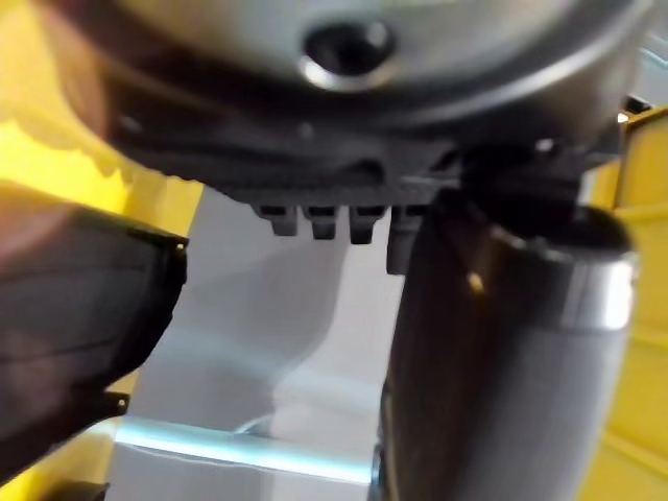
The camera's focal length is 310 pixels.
Which of these is closer to the viewer: the spot at pixel (x=55, y=365) or the spot at pixel (x=480, y=214)?
=> the spot at pixel (x=480, y=214)
Using depth, how far is the spot at pixel (x=252, y=198) from the spot at pixel (x=55, y=88)?
=> about 4.4 cm
Given the spot at pixel (x=252, y=198) and the spot at pixel (x=85, y=452), return the one closer to the camera.
=> the spot at pixel (x=252, y=198)
the depth at the spot at pixel (x=72, y=143)?
=> about 7.5 cm
Work out how far the spot at pixel (x=67, y=403) is from the camera's viewpoint.
=> about 8.2 cm
What's the depth to the spot at pixel (x=55, y=88)?
=> about 6.2 cm
Distance of the spot at pixel (x=85, y=452) relative to the spot at pixel (x=72, y=143)?
=> about 10.6 cm
